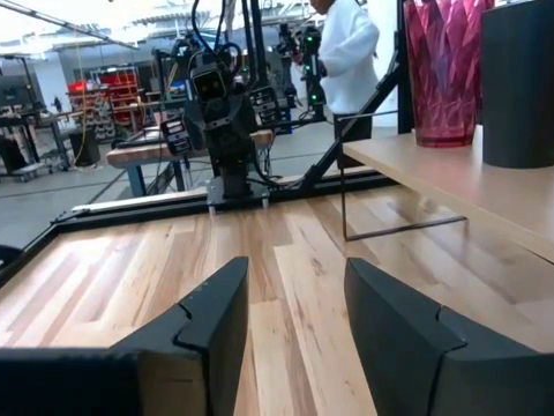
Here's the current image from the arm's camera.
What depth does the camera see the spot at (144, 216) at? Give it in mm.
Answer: Estimated at 759 mm.
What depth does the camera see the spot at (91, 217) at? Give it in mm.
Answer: Estimated at 769 mm.
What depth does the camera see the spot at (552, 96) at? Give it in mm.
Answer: Estimated at 304 mm.
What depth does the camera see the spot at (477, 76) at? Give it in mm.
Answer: Estimated at 408 mm.
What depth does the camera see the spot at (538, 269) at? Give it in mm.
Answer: Estimated at 441 mm.
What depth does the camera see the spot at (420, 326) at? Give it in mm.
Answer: Estimated at 67 mm.
